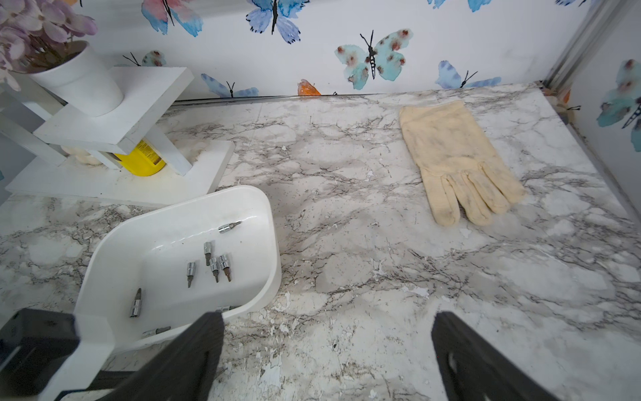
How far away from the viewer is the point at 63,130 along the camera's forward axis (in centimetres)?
28.0

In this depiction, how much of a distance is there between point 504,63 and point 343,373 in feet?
1.928

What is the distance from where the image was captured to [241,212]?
36.0cm

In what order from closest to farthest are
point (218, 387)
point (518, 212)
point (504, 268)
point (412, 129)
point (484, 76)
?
point (218, 387) → point (504, 268) → point (518, 212) → point (412, 129) → point (484, 76)

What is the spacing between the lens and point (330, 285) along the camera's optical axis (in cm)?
30.5

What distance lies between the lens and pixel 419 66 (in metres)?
0.472

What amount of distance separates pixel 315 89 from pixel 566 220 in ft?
1.648

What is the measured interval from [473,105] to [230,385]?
58.5 centimetres

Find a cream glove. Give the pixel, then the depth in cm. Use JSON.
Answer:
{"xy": [451, 156], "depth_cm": 37.5}

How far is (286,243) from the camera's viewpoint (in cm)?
34.4

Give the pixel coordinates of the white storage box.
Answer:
(270,222)

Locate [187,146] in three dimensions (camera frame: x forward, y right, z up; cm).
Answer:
(46.0, -27.6, 9.9)

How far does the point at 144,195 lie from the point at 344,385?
0.429 m

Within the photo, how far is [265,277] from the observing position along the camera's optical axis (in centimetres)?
32.0

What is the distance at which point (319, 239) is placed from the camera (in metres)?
0.341

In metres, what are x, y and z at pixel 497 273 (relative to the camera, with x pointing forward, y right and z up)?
(0.287, 0.224, -0.089)

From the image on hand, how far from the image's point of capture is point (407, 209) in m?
0.350

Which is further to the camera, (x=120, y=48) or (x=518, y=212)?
(x=120, y=48)

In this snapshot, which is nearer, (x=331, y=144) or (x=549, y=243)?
(x=549, y=243)
